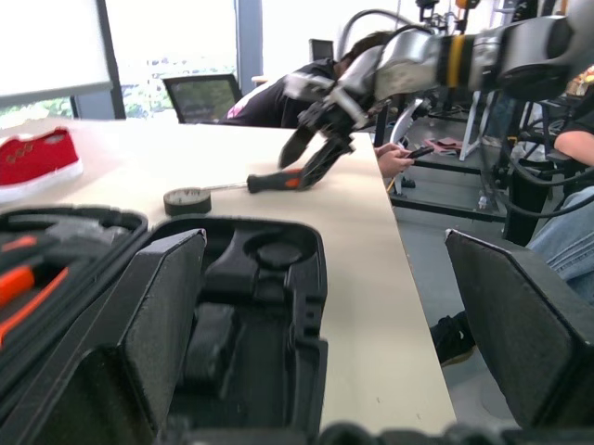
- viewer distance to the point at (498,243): 8.3 cm
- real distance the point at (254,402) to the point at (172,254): 12.5 cm
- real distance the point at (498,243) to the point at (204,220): 25.5 cm
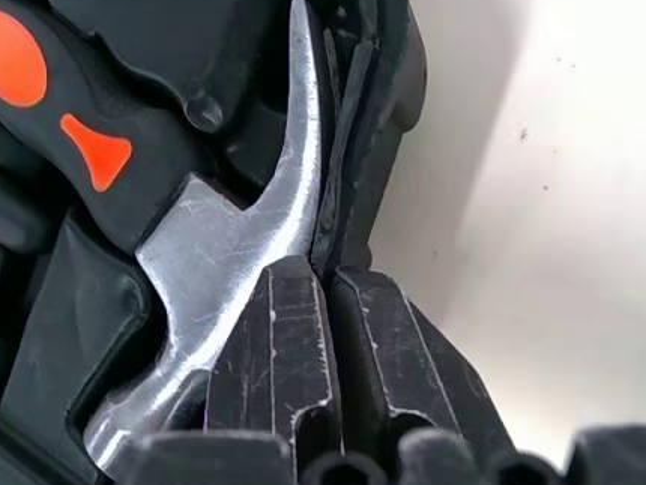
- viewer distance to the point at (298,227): 10.7 cm
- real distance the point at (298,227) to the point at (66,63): 7.4 cm
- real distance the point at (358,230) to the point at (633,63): 6.7 cm
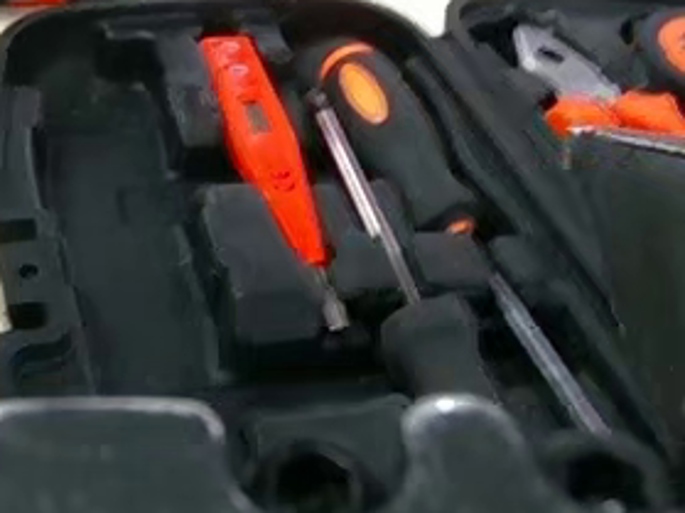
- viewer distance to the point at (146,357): 22.3 cm
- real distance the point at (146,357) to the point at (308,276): 4.2 cm
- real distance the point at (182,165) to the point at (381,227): 6.1 cm
